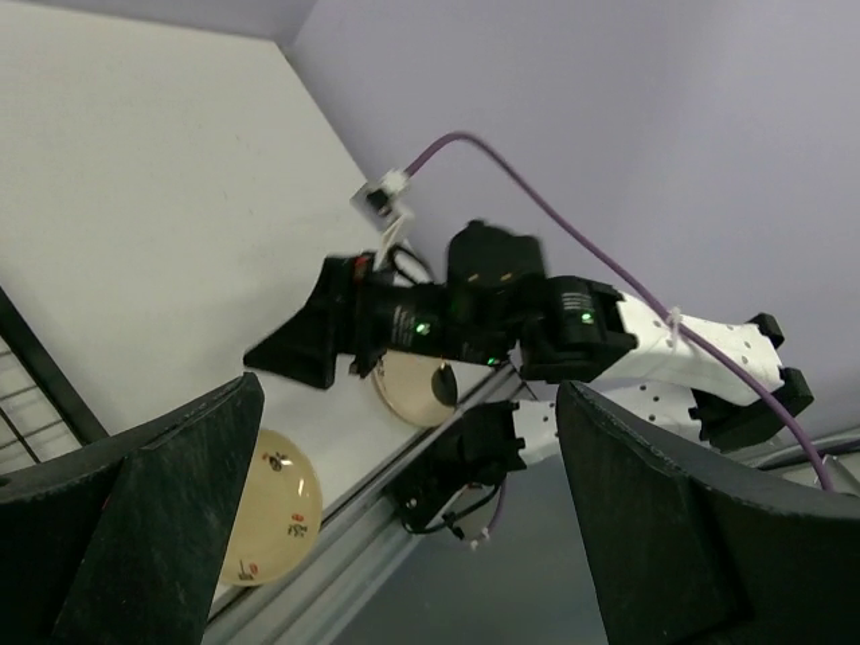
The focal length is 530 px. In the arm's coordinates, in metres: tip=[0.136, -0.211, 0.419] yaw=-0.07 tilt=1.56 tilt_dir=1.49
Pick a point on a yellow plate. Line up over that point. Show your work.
Yellow plate: at (276, 527)
Spot straight below the gripper: (59, 601)
Gap right in the image ≈ 0.158 m
Gap up in the image ≈ 0.089 m
Image right, in the arm's axes = (cos(yaw), sin(yaw)) = (cos(-0.07), sin(-0.07)) = (0.998, -0.070)
Image up, in the arm's axes = (-sin(yaw), cos(yaw)) = (0.070, 0.998)
Move = gap right · image right + gap up · image up = 0.158 · (0.998, -0.070) + 0.089 · (0.070, 0.998) = (0.164, 0.078) m
Target = tip + move = (0.136, -0.211) + (0.164, 0.078) = (0.300, -0.133) m
Distance to move = √(0.164² + 0.078²) = 0.182 m
Lined up before the move (within 0.02 m)? 0.182 ≥ 0.02, so no
